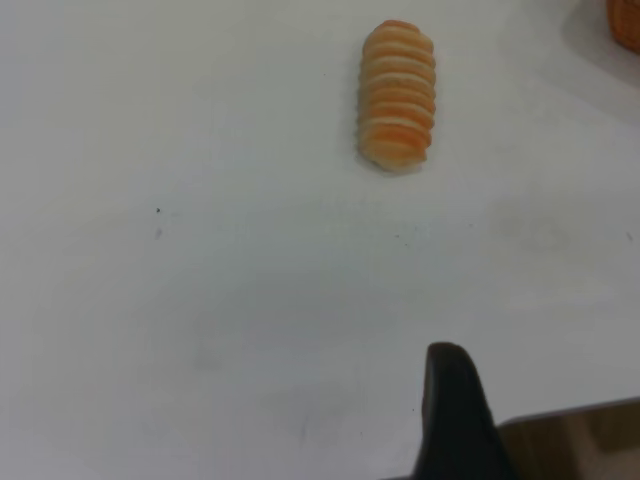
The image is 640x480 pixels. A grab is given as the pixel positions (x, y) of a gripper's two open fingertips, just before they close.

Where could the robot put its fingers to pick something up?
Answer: [[346, 98], [445, 103]]

